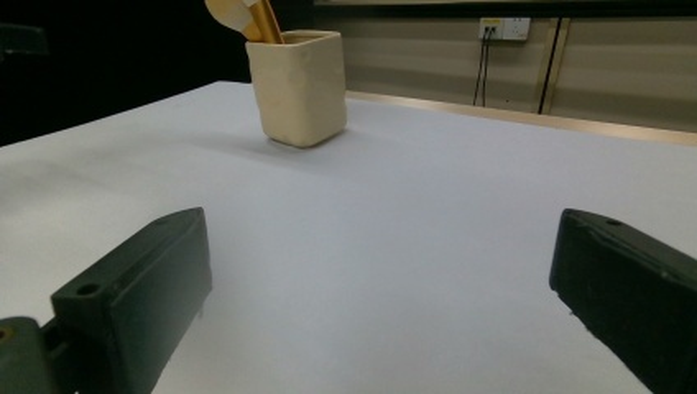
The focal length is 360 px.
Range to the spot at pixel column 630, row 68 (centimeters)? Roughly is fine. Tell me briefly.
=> 118 centimeters or so.
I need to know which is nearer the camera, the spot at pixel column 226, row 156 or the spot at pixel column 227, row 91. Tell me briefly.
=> The spot at pixel column 226, row 156 is closer.
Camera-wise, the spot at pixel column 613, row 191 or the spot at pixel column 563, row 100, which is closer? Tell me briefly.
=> The spot at pixel column 613, row 191 is nearer.
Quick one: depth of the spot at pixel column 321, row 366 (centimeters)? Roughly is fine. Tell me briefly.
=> I'd estimate 17 centimeters.
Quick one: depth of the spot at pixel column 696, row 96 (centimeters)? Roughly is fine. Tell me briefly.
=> It's 114 centimeters away.
